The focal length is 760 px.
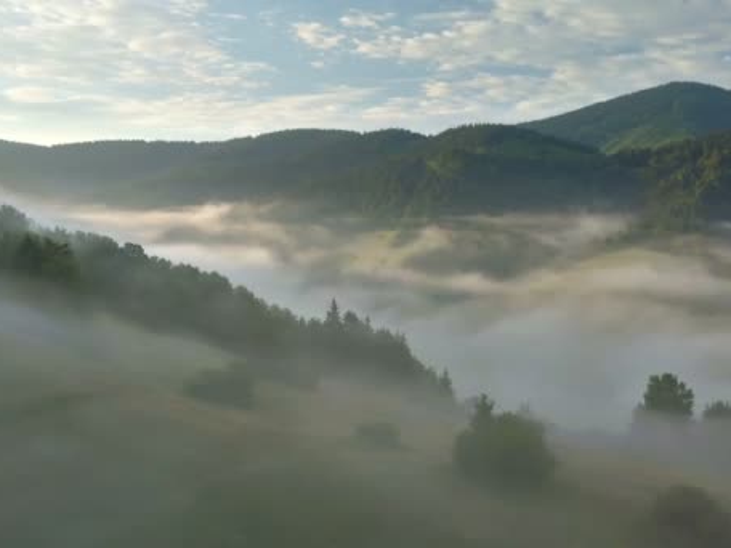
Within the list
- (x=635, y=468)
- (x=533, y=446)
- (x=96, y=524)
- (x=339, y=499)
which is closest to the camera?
(x=96, y=524)

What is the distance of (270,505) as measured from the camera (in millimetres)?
39316

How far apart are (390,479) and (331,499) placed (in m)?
5.78

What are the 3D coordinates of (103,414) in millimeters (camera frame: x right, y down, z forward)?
(-16150, 8647, 47023)

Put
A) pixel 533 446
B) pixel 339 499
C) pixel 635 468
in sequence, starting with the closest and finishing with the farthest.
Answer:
1. pixel 339 499
2. pixel 533 446
3. pixel 635 468

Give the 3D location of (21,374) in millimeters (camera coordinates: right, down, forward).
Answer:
(-23198, 6762, 51551)

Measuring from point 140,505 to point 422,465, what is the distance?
20145 millimetres

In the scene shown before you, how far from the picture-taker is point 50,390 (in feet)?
163

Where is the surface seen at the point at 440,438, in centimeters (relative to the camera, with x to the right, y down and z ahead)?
(615, 1353, 6246)

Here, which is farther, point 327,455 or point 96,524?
point 327,455

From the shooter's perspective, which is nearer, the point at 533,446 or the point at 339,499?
the point at 339,499

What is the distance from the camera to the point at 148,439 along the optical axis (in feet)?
147

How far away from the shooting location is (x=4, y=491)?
1421 inches

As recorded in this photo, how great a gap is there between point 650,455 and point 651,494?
79.9 feet

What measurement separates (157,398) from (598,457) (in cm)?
3709

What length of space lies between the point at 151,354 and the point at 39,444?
99.0ft

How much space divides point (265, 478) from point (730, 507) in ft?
108

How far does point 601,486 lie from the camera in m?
52.2

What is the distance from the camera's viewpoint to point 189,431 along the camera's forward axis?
4733 cm

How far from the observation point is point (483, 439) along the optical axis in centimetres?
5050

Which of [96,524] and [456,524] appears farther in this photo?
[456,524]

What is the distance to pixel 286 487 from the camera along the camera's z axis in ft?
137

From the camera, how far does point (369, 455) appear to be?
165 feet
